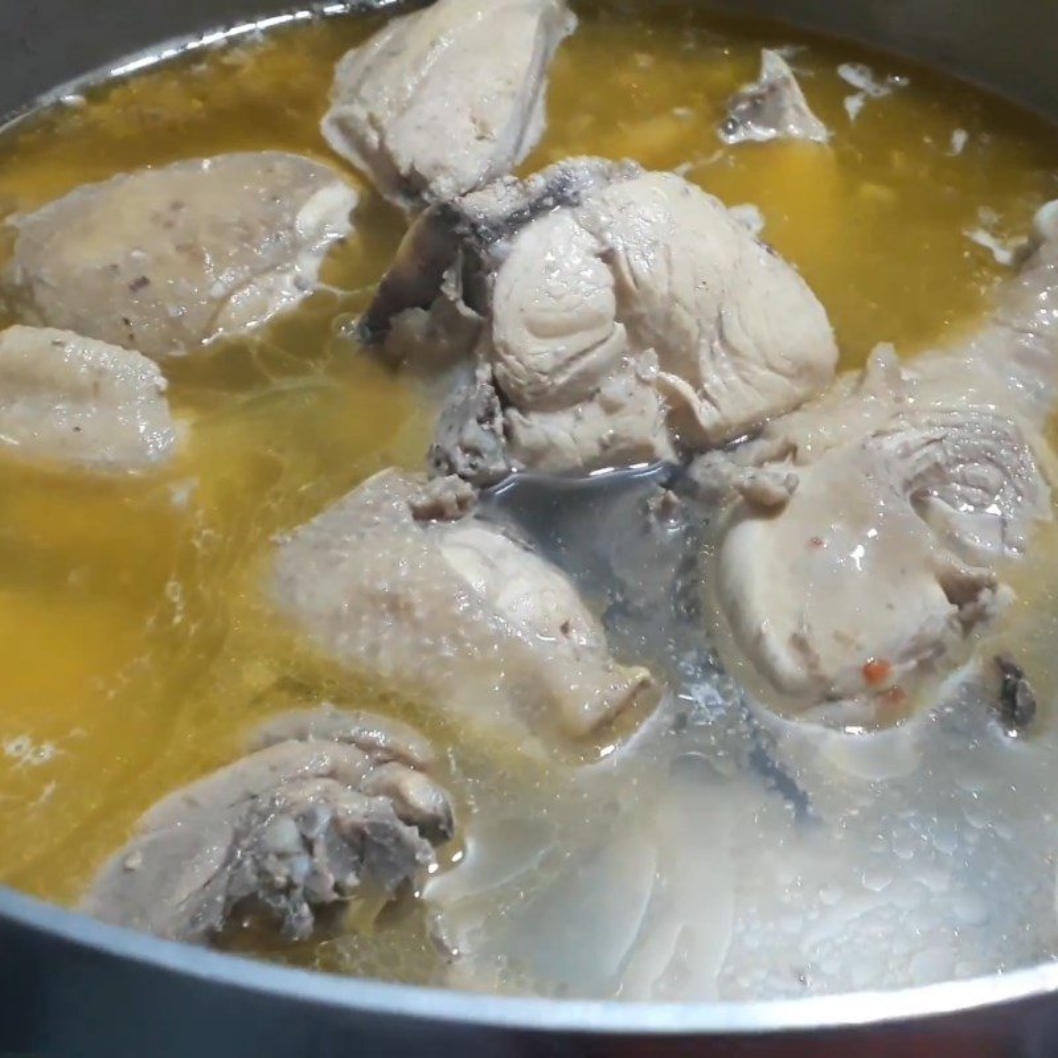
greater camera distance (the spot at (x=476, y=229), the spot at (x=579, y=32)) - the spot at (x=579, y=32)
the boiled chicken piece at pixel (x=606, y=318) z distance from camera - 15.8 inches
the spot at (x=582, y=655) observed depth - 14.8 inches
